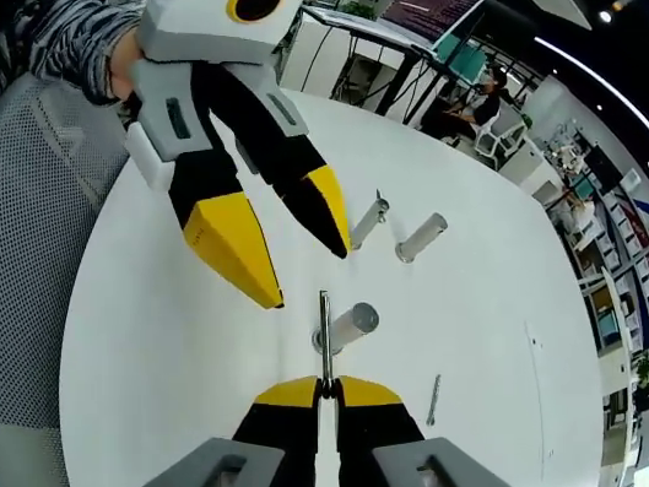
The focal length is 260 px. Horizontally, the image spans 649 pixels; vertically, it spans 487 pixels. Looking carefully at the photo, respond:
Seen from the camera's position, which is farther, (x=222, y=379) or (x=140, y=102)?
(x=222, y=379)

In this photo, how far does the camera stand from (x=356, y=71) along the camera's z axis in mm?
2012

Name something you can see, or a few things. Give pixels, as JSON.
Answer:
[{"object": "cotter pin", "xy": [324, 330]}]

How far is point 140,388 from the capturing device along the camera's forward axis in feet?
0.41

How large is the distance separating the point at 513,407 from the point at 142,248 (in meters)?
0.46

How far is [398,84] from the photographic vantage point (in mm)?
655

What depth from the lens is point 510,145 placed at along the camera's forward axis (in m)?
2.52

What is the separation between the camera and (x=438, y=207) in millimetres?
368

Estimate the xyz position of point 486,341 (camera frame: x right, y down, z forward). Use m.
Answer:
(0.202, 0.116, 0.259)

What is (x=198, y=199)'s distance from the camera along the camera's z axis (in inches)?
3.21

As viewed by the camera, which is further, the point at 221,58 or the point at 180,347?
the point at 180,347

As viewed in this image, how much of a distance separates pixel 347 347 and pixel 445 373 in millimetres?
114

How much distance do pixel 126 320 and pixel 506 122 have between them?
9.454ft

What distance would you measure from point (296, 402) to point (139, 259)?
0.18m

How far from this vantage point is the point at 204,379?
14.8 centimetres

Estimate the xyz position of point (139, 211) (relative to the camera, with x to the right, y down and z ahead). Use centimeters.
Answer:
(-17.2, -3.4, 19.7)

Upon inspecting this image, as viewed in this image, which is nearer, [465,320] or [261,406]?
[261,406]

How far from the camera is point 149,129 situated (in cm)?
7.6
